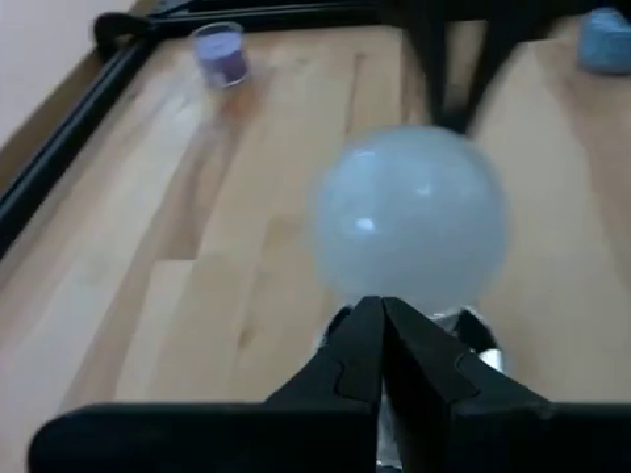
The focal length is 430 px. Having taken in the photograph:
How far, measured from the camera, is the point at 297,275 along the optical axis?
272 mm

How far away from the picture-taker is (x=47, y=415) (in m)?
0.237

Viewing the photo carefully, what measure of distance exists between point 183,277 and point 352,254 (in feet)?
0.627

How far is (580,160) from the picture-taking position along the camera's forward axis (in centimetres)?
29.9

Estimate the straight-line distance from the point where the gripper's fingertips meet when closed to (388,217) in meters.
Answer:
0.026

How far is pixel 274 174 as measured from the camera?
0.337 meters

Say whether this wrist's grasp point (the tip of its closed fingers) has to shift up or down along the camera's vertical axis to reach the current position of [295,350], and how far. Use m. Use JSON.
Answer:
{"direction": "down", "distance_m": 0.044}

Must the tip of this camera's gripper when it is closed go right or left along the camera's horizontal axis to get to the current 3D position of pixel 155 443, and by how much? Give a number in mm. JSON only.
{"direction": "left", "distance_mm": 30}

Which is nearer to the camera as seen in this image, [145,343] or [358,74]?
[145,343]

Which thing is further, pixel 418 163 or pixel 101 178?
pixel 101 178

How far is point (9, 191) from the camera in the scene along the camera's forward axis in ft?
1.129

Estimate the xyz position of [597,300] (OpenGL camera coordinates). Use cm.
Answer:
(16.0, -3.6, -22.9)

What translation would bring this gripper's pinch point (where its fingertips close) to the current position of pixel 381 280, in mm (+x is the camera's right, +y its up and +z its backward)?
(2, 8, -12)

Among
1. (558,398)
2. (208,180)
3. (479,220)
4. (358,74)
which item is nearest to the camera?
(479,220)

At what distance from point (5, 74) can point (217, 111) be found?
11.29 inches

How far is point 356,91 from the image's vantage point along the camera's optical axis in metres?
0.394

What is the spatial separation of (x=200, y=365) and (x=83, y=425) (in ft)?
0.721

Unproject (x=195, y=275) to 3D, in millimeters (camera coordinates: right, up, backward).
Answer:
(-78, -25, -284)

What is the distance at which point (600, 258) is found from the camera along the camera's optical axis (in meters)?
0.246

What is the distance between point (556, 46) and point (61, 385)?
48.9 cm

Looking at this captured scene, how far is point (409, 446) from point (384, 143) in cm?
8.3

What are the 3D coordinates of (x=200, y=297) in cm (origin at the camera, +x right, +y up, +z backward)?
(-7.2, -3.8, -27.2)

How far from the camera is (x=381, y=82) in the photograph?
40.0 cm

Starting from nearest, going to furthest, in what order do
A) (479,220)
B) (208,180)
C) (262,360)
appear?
1. (479,220)
2. (262,360)
3. (208,180)

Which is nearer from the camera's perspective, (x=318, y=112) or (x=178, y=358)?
(x=178, y=358)

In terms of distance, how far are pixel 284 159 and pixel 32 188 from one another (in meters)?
0.199

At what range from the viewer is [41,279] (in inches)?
11.87
